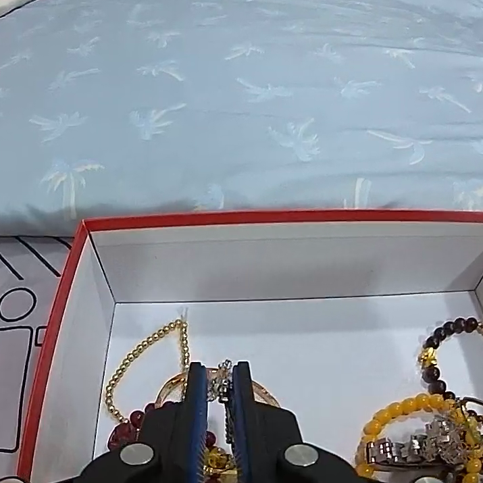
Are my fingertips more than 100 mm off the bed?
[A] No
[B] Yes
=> A
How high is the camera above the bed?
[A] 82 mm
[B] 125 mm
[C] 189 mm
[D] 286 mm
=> C
